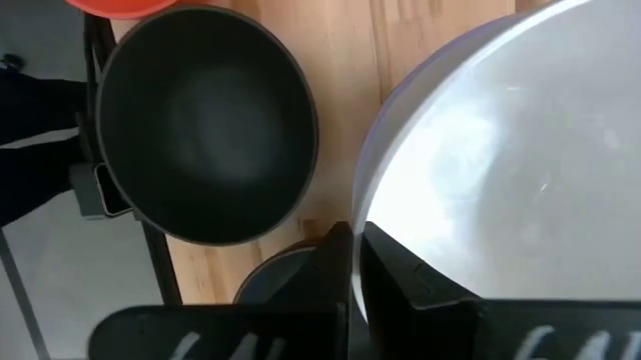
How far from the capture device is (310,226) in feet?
0.931

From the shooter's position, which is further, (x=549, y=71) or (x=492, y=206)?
(x=492, y=206)

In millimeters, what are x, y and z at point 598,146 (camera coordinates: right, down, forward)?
(109, -14, 129)

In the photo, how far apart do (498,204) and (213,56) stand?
0.201m

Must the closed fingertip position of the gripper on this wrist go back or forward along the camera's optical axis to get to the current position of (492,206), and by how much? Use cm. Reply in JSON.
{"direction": "forward", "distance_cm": 3.4}

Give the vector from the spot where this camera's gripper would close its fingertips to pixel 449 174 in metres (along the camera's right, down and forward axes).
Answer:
(0.041, -0.021, 0.027)

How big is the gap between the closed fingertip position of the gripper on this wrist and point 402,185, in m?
0.030

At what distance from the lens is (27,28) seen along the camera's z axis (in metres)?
1.222

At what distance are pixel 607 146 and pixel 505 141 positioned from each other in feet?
0.125

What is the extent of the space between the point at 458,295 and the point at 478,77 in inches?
3.21

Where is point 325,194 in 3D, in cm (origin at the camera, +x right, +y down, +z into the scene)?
(-0.1, 1.1, 27.5)

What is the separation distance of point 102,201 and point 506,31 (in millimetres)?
286

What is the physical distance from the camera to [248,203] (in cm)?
24.2

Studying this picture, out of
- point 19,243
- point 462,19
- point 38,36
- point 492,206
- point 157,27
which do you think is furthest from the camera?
point 19,243

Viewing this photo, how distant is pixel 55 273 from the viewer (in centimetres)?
143.7

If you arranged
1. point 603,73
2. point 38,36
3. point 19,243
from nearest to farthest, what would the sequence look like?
point 603,73
point 38,36
point 19,243

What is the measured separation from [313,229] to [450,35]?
0.606 ft

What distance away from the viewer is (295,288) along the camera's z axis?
63 millimetres

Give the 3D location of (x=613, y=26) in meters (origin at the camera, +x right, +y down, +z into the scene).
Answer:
(0.090, -0.049, 0.102)

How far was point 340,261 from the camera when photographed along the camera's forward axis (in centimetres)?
7.5

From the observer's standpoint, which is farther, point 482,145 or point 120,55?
point 120,55

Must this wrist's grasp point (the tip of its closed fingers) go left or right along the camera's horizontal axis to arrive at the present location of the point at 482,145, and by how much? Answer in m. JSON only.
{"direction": "right", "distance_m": 0.054}

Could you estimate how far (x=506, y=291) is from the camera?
0.140 m

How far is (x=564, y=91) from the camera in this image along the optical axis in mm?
120

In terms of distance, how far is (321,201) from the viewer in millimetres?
277

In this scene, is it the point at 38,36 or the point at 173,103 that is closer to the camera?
the point at 173,103

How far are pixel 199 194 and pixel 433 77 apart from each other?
0.216 metres
